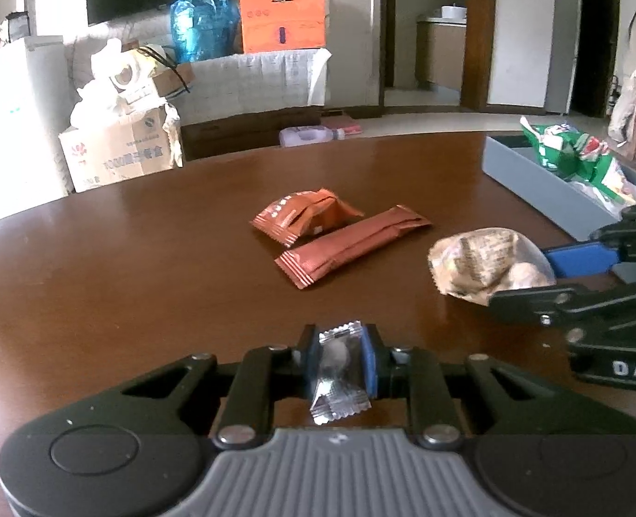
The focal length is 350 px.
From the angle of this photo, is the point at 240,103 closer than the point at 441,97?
Yes

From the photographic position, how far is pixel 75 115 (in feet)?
3.68

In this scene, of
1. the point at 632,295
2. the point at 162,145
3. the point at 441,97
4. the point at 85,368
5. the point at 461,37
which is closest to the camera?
the point at 632,295

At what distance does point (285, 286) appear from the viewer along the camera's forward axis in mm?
213

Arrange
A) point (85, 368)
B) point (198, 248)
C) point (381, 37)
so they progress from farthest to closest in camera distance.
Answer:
point (381, 37)
point (198, 248)
point (85, 368)

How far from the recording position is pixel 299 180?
13.04 inches

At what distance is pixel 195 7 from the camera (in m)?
1.27

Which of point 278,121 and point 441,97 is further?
point 441,97

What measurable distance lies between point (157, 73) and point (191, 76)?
232 mm

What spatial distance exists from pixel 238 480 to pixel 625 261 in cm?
19.3

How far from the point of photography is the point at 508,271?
161 millimetres

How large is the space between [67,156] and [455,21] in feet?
10.65

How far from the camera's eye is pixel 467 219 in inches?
10.48

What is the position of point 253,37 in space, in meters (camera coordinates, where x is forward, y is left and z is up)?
(1.418, 0.336, 1.076)

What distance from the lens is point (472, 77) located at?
240.4 cm

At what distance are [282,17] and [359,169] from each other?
1.49m

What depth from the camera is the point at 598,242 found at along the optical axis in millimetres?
134

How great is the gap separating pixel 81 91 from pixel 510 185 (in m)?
1.63

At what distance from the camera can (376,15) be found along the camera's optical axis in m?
1.79

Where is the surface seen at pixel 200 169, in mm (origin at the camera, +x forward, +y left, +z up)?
(371, 135, 101)

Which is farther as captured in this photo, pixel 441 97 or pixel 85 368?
pixel 441 97

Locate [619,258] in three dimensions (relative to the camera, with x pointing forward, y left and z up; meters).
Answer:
(0.125, -0.152, -0.001)

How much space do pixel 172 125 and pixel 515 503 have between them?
1.36m
